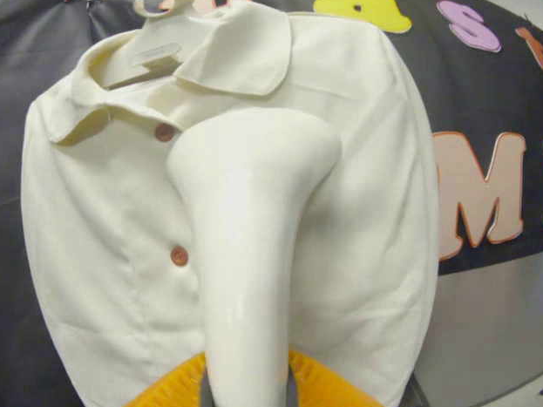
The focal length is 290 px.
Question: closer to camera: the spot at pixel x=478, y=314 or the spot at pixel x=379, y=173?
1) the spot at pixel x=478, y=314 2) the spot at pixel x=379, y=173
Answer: 2)

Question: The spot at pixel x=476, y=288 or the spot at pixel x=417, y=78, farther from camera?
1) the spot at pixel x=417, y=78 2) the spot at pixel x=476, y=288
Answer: 1)

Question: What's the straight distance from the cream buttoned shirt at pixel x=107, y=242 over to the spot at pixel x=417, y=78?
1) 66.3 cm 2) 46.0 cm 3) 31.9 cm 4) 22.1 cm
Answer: 1)

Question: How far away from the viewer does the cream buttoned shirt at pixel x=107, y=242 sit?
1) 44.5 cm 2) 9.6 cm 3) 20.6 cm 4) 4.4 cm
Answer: 3)

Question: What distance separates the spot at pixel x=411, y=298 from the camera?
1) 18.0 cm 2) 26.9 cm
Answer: 1)

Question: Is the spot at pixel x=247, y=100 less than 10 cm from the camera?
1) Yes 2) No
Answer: 2)

